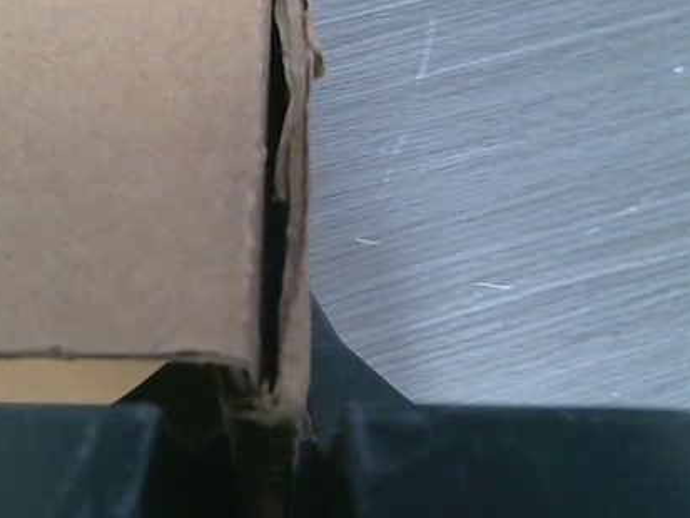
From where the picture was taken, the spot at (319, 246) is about 236mm away.
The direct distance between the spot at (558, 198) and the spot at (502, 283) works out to 39mm.
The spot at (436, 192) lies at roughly 243mm from the camera.
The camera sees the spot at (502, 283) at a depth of 239mm.
